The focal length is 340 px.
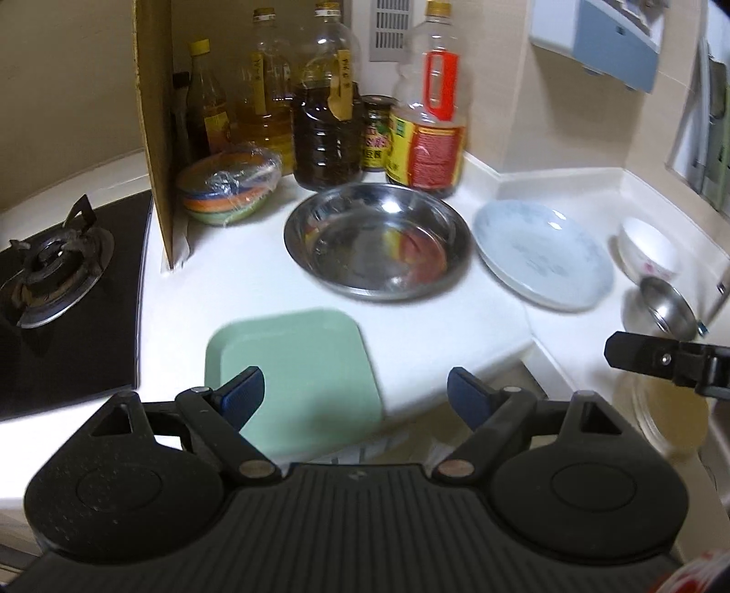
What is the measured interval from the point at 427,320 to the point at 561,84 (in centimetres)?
41.0

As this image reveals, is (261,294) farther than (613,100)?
No

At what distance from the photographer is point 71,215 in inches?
15.03

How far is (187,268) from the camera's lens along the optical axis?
1.251 ft

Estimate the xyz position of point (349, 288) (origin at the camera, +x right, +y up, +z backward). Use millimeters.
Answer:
(-8, 2, -327)

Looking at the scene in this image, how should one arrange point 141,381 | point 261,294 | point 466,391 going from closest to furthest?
point 466,391 < point 141,381 < point 261,294

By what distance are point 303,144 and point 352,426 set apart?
39.2 centimetres

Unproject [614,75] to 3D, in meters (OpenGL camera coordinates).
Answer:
(0.351, 0.294, -0.298)

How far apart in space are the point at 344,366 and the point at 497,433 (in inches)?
8.51

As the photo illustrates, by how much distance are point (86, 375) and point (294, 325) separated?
23.1 centimetres

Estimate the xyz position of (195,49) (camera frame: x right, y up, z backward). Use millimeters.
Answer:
(-241, 356, -373)

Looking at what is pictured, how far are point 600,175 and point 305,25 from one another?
0.62 meters

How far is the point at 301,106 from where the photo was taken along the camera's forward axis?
0.42m

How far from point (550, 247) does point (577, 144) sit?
0.25 meters

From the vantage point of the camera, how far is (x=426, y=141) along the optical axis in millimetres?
423

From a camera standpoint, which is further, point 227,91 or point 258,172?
point 227,91

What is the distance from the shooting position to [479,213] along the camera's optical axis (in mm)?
414

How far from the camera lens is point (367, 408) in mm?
250

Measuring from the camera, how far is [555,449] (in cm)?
6.0

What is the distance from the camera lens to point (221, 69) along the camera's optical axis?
0.42 meters

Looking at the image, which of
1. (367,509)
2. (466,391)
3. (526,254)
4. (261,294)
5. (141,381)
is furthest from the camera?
(526,254)

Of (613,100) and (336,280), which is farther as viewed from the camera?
(613,100)

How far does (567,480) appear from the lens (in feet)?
0.16
